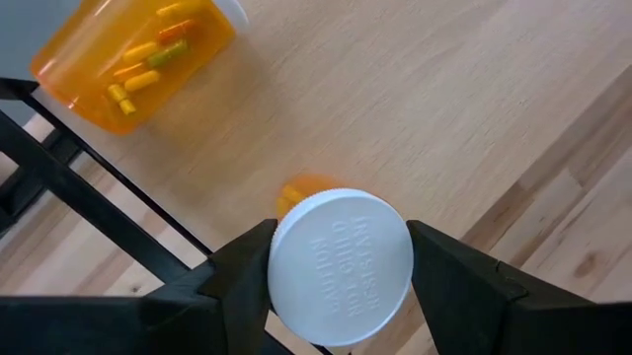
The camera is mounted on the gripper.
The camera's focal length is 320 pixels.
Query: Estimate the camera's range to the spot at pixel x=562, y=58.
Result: 17 centimeters
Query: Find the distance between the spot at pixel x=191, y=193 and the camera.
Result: 15 centimeters
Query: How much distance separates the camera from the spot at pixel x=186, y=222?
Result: 16 centimeters
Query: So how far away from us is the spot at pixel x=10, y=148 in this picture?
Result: 11 centimeters
